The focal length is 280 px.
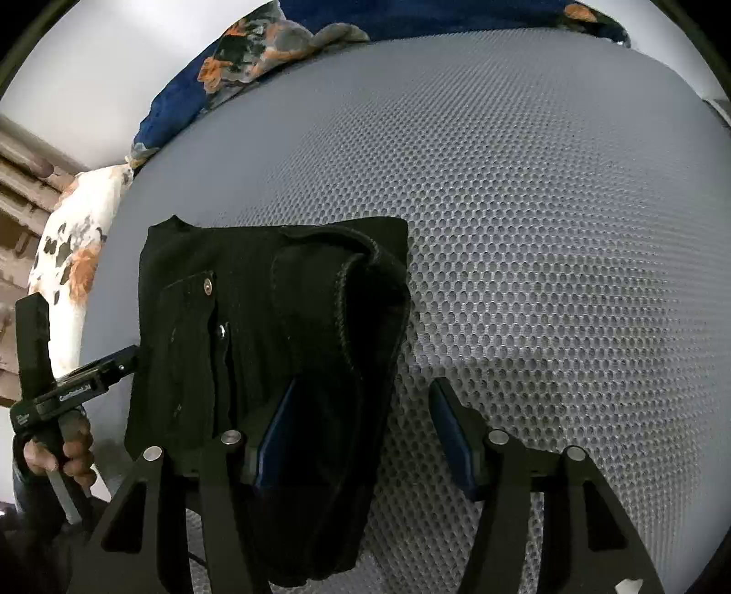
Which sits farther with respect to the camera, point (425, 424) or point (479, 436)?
point (425, 424)

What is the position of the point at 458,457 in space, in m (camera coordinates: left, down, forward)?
(-0.028, 0.045, 0.074)

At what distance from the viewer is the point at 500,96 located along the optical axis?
144 millimetres

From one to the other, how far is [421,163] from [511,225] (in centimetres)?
6.7

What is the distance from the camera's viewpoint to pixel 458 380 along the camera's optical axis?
115 mm

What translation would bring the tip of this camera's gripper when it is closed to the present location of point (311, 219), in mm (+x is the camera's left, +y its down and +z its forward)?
(35, -94, 41)

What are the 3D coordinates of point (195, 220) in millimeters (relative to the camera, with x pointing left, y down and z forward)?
(168, -89, 233)

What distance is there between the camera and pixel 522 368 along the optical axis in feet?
0.344

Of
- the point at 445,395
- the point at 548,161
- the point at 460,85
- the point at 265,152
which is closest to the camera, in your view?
the point at 445,395

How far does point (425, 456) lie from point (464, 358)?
4.7 cm

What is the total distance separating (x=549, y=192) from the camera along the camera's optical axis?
0.387ft

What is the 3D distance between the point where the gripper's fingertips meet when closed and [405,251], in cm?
6.9

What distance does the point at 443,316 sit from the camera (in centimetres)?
12.4

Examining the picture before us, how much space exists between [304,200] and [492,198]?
11.8cm

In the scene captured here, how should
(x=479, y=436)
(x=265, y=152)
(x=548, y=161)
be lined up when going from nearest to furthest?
(x=479, y=436) < (x=548, y=161) < (x=265, y=152)

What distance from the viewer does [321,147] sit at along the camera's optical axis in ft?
0.619

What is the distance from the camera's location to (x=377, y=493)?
0.366 feet

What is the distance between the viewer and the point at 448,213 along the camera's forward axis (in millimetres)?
136

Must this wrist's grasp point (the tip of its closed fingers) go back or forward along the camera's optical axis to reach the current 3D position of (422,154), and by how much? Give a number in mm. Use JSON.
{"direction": "forward", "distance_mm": 23}

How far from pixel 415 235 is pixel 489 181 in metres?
0.053

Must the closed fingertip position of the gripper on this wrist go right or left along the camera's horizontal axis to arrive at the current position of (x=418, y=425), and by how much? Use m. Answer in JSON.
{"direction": "right", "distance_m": 0.023}

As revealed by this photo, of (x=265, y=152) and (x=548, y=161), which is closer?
(x=548, y=161)

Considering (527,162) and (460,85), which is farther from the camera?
(460,85)

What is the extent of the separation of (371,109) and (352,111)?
0.018m

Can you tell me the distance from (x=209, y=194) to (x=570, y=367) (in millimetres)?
318

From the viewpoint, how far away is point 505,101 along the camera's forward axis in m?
0.141

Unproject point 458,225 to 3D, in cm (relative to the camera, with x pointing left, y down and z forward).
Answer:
(-4.7, -4.3, 13.2)
